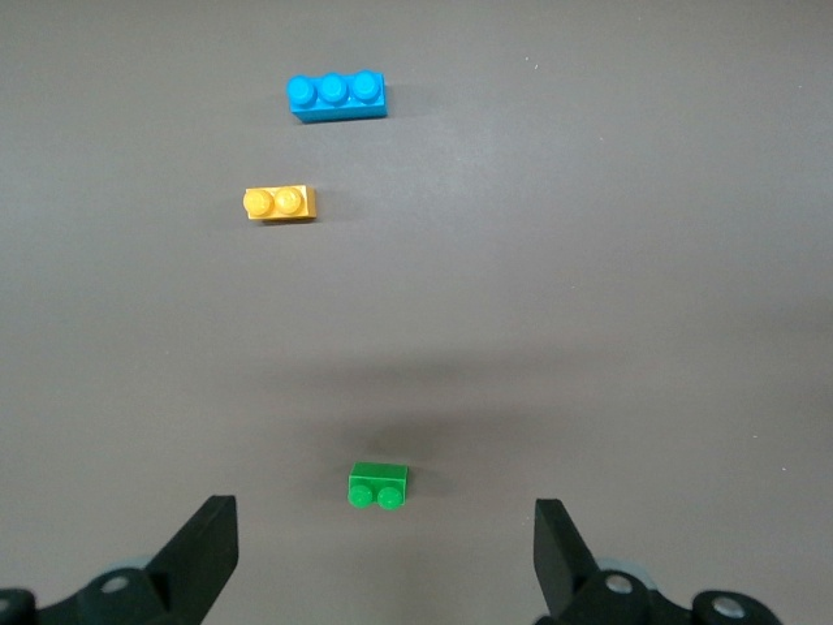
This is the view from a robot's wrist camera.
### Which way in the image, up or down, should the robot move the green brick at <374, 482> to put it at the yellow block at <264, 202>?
Up

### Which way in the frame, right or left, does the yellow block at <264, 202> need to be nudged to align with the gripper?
Right

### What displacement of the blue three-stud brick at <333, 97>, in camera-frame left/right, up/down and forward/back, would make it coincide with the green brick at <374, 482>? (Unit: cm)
Right: 3.3 centimetres, then down: 39.5 centimetres, then forward: 6.6 centimetres

